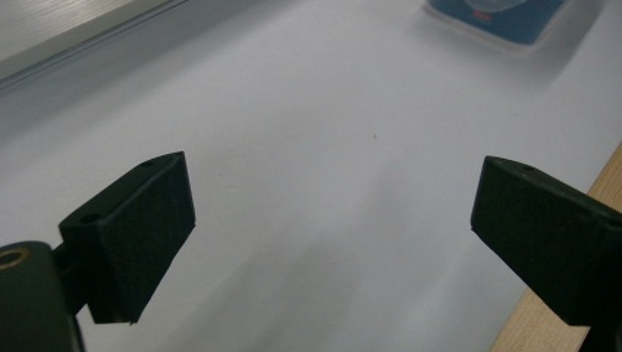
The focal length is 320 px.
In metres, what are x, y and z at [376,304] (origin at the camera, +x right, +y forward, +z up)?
(0.026, 0.126, -0.051)

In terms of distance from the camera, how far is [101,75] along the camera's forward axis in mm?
189

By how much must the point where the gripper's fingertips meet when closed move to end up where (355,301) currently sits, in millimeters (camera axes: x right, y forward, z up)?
(8, 15, -48)

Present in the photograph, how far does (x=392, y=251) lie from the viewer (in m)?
0.14

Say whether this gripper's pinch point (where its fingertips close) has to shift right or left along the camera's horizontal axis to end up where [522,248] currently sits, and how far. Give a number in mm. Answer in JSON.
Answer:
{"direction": "right", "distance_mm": 42}

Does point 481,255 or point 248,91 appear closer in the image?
point 481,255

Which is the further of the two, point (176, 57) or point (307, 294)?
point (176, 57)

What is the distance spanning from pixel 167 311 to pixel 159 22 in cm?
18.8

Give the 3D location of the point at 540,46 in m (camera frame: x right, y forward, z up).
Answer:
(0.153, 0.210, 0.087)

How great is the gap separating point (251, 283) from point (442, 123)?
0.422 ft

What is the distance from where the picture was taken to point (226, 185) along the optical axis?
152mm

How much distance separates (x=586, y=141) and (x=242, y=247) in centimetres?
18.8

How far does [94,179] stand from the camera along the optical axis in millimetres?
152

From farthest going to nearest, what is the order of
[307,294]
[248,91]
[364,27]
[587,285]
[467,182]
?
[364,27] > [248,91] > [467,182] > [307,294] > [587,285]

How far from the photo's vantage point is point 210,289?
0.418ft

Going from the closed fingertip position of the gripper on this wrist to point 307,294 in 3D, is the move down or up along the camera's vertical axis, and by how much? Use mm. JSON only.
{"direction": "down", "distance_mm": 45}

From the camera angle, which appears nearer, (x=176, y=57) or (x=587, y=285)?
(x=587, y=285)

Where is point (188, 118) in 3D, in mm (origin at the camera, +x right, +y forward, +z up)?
(-67, 173, 32)

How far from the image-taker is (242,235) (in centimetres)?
14.0

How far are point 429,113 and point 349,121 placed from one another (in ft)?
0.15

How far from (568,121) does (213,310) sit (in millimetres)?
208

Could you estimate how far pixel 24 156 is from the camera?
159 millimetres

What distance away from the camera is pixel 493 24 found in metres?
0.21

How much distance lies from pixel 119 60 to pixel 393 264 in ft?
0.65

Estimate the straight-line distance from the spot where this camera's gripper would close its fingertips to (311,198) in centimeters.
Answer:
4.0

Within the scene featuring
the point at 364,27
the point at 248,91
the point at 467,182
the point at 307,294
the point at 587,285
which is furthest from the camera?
the point at 364,27

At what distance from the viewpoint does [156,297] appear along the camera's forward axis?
12.6 centimetres
